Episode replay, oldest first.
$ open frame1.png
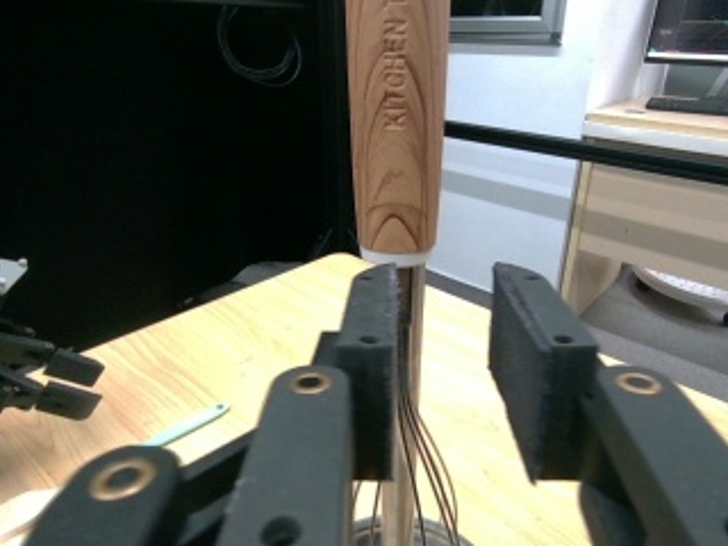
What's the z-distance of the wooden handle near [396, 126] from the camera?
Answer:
12.0 cm or so.
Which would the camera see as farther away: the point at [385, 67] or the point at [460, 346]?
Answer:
My answer is the point at [460, 346].
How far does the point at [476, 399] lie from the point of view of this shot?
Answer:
Approximately 49.1 cm.
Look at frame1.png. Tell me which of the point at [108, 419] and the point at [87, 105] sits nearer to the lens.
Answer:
Pretty sure it's the point at [108, 419].
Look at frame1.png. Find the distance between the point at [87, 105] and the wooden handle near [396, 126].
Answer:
Roughly 144.2 cm.
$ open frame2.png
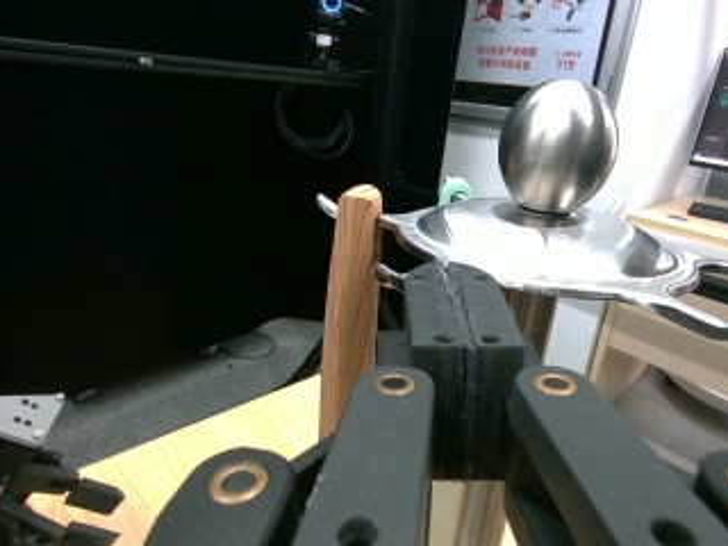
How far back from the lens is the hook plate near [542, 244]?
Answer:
About 11.1 cm.
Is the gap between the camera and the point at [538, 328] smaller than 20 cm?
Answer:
Yes.
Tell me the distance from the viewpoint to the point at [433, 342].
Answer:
It's roughly 7.9 cm from the lens.
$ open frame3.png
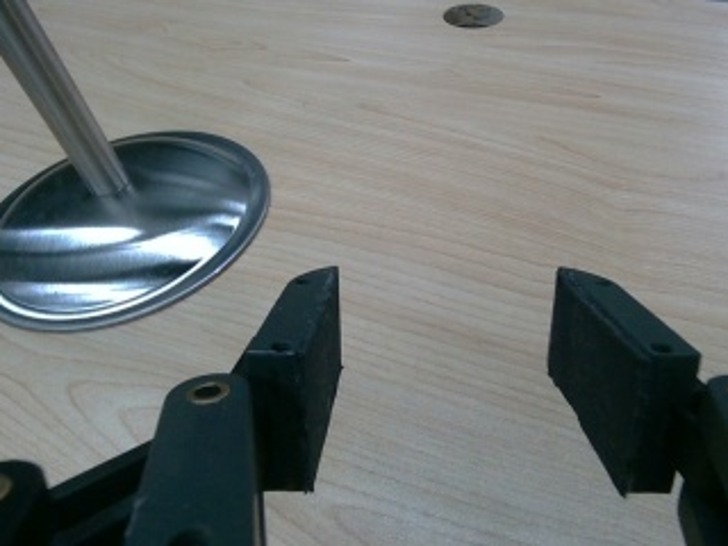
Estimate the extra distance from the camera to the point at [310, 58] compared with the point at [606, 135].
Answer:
Close to 9.5 cm.
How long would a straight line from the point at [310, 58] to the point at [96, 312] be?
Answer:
roughly 24.3 cm
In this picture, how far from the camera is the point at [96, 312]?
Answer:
22.0 cm, roughly.
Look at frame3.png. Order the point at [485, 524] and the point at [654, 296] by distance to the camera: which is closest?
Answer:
Going with the point at [485, 524].
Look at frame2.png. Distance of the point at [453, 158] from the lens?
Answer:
Around 176.0 cm.
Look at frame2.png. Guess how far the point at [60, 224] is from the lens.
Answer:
About 129.3 cm.
